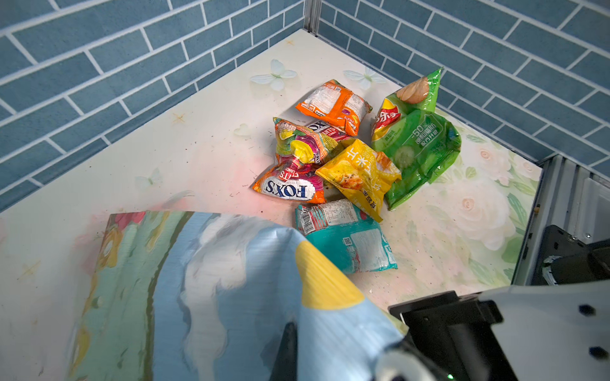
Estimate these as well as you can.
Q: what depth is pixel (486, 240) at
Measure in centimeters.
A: Roughly 39.7 cm from the viewpoint.
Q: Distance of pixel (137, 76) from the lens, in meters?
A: 0.401 m.
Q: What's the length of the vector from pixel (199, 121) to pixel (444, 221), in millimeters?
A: That's roughly 530 mm.
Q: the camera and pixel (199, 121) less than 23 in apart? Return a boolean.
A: true
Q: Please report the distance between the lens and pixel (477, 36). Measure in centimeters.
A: Looks like 47.0 cm.
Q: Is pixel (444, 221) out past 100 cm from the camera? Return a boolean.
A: false
